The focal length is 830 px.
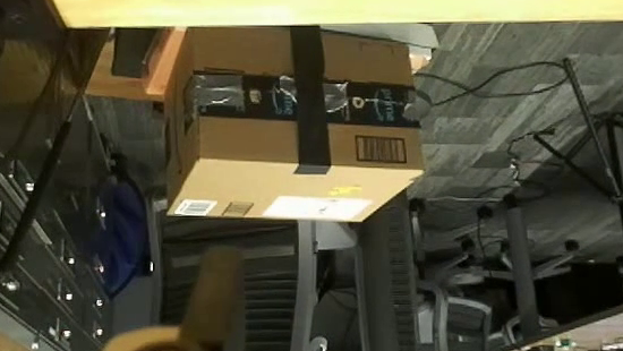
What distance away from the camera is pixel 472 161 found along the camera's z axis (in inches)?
131.89

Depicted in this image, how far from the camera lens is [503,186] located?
3.679 m

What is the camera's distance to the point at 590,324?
3139mm

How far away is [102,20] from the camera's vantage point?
0.504 m

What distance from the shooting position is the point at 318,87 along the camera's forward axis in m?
1.177

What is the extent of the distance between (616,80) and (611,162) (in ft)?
1.282

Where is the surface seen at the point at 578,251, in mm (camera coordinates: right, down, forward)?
(1451, 416, 4528)

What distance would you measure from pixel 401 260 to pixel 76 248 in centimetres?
109.0

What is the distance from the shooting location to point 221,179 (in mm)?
1169

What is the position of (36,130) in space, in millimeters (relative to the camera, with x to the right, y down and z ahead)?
(-511, -84, 1546)

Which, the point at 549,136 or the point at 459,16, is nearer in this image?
the point at 459,16

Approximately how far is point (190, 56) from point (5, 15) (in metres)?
0.698

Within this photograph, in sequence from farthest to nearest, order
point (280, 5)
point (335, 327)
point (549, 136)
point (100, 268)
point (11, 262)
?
point (335, 327), point (549, 136), point (100, 268), point (11, 262), point (280, 5)

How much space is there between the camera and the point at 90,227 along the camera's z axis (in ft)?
7.665

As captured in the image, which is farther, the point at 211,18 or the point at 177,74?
the point at 177,74

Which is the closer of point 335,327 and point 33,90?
point 33,90

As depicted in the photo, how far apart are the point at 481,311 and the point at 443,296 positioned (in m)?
0.245

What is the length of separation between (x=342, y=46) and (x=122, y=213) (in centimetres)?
181.1

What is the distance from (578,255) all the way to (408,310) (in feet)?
7.370

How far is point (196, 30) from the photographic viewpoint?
1.163 meters

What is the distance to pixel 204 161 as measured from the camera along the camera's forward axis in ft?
3.605

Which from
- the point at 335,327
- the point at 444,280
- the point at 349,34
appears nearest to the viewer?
the point at 349,34

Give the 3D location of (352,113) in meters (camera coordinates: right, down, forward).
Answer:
(0.059, -0.088, 1.182)
